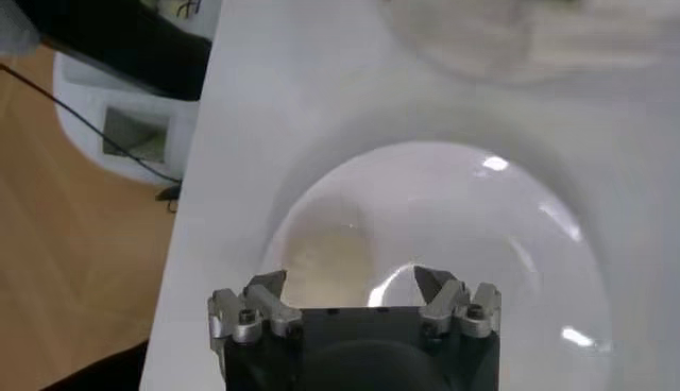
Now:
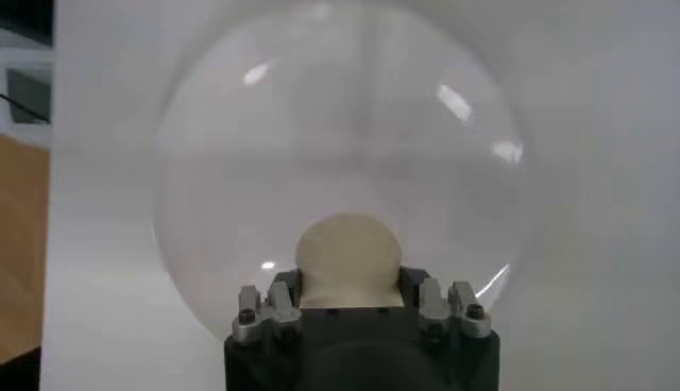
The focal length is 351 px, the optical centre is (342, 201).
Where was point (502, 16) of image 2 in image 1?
[595, 159]
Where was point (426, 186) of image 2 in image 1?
[507, 312]
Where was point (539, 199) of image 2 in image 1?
[618, 340]
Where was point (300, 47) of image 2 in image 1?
[406, 172]
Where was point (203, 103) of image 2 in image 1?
[314, 213]
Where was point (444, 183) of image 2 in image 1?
[525, 312]
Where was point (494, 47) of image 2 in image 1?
[585, 187]
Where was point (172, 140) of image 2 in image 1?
[282, 243]
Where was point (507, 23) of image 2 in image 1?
[599, 167]
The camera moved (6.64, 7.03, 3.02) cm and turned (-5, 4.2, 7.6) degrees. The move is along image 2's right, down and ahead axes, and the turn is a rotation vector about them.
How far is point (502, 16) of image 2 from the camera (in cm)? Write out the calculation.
Match in image 1: (595, 159)
Lens distortion: small
With the camera's turn undone = (595, 159) rotated by (5, -4.2, -7.6) degrees = (553, 100)
Shift in y = 100 - 16 = 84 px
Pixels from centre = 100 - 201 = -101 px
Depth = (focal length * move down - pixels from centre * move ahead) / shift = (351 * 7.03 - (-101) * 3.02) / 84 = (2467.53 - (-305.02)) / 84 = 2772.55 / 84 = 33.0 cm
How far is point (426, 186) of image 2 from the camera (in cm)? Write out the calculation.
Match in image 1: (507, 312)
Lens distortion: small
With the camera's turn undone = (507, 312) rotated by (5, -4.2, -7.6) degrees = (484, 257)
Shift in y = 257 - 186 = 71 px
Pixels from centre = 257 - 201 = 56 px
Depth = (focal length * move down - pixels from centre * move ahead) / shift = (351 * 7.03 - 56 * 3.02) / 71 = (2467.53 - 169.12) / 71 = 2298.41 / 71 = 32.4 cm
